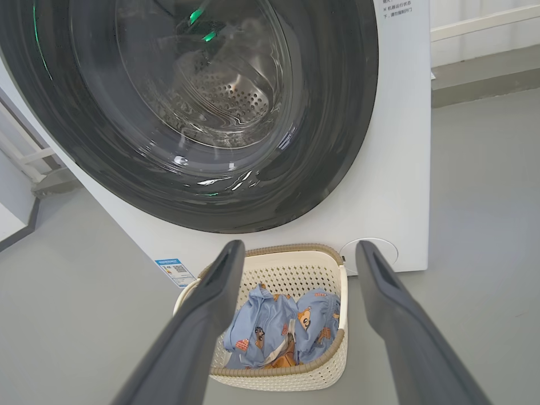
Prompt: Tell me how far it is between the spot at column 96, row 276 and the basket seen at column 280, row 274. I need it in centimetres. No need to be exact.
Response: Close to 64 centimetres.

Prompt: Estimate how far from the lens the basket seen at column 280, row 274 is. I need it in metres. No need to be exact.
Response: Depth: 0.56 metres.

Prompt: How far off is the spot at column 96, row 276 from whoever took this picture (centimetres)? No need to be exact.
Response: The camera is 90 centimetres from the spot at column 96, row 276.

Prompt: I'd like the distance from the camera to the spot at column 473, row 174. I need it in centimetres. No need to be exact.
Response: The camera is 69 centimetres from the spot at column 473, row 174.

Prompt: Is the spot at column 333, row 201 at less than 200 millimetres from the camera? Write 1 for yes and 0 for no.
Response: 0

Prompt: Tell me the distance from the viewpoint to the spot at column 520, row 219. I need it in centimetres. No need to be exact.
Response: That's 54 centimetres.

